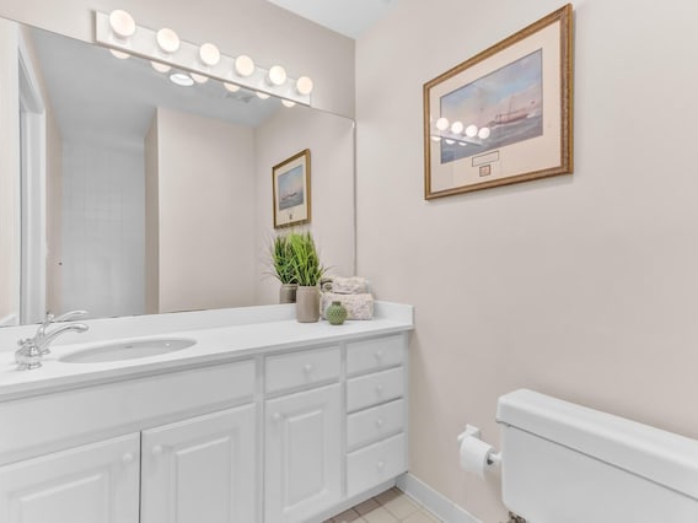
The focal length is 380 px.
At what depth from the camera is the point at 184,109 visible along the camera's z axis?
66.4 inches

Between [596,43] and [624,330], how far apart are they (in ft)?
2.79

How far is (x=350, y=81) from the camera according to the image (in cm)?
211

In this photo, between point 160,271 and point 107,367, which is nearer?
point 107,367

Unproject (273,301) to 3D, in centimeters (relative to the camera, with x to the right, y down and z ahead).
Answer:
(-38, 20, 189)

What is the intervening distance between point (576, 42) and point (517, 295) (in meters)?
0.83

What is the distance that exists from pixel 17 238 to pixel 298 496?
135 cm

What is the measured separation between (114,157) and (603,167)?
1.76 meters

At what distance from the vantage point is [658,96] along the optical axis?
98 centimetres

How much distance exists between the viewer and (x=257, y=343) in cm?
136

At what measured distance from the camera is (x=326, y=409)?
4.91 ft

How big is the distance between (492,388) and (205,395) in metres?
1.02

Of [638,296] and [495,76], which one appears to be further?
[495,76]

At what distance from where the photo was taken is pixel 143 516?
1126mm

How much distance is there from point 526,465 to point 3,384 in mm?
1399

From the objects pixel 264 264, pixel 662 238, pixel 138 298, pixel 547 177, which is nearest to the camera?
pixel 662 238

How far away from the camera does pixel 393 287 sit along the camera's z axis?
1862mm

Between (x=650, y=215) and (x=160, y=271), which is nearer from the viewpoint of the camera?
(x=650, y=215)

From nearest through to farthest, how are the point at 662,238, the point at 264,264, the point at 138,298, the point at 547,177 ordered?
the point at 662,238
the point at 547,177
the point at 138,298
the point at 264,264

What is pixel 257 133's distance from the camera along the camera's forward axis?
1.84 meters

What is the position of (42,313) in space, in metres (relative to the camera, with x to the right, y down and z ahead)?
(-1.09, 0.19, 1.38)

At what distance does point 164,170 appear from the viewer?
164cm

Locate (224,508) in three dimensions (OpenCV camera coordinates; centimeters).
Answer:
(-41, 82, 125)
